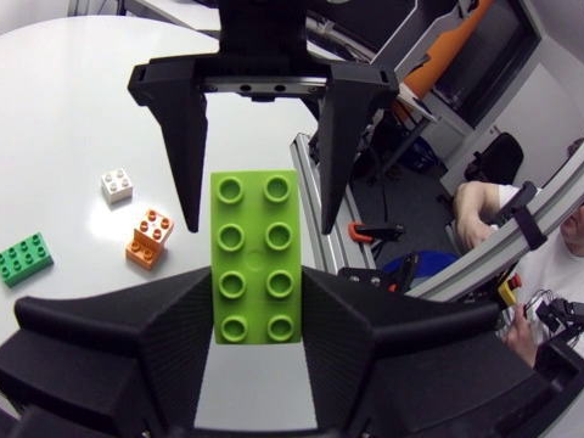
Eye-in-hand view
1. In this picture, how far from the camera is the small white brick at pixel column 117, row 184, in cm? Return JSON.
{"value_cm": 27.4}
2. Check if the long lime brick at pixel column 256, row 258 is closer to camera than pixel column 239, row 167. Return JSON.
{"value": true}
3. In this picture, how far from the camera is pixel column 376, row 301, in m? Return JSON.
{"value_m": 0.059}
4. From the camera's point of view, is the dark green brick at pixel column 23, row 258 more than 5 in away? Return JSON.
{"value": true}
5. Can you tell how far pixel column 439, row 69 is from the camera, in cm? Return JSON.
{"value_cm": 175.0}
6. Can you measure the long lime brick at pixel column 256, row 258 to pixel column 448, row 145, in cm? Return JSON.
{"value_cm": 368.0}
